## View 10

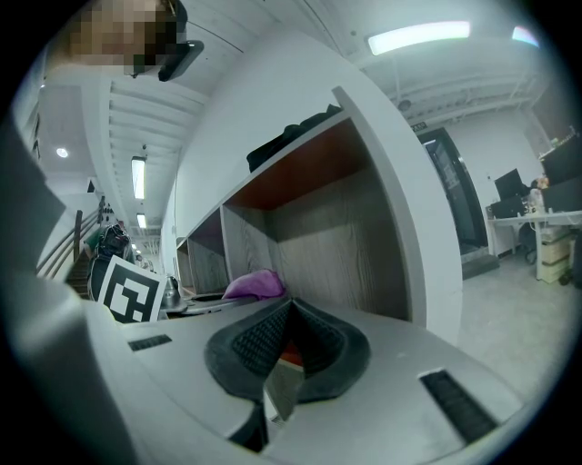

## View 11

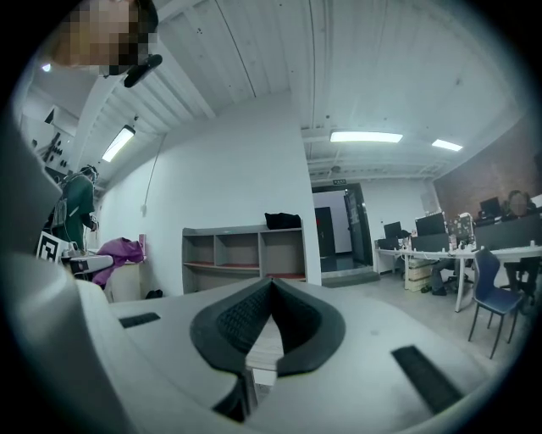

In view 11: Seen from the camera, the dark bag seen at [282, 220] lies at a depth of 78 cm.
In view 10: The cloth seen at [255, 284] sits 20 cm from the camera.
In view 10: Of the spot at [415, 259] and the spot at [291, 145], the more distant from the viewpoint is the spot at [291, 145].
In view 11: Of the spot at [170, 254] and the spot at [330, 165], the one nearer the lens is the spot at [170, 254].
